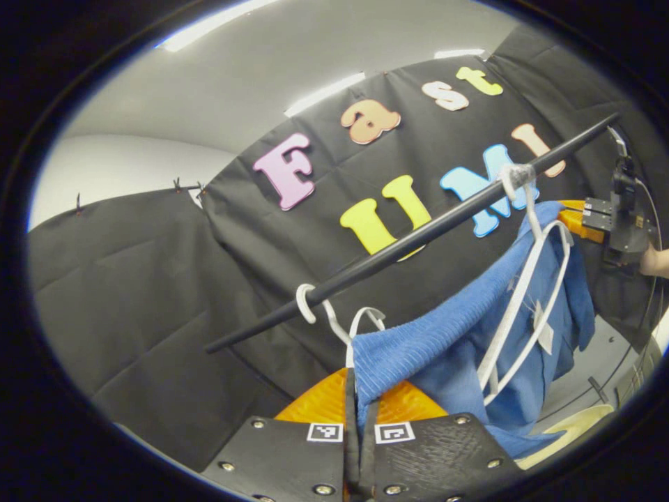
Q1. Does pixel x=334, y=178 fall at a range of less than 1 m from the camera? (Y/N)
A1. Y

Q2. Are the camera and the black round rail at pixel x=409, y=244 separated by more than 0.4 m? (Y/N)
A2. N

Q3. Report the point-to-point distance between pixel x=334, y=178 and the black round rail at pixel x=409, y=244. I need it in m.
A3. 0.736

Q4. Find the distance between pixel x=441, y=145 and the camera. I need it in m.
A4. 0.724

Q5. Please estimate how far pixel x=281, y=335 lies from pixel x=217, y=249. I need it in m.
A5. 0.518

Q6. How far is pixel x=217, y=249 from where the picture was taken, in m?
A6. 0.916

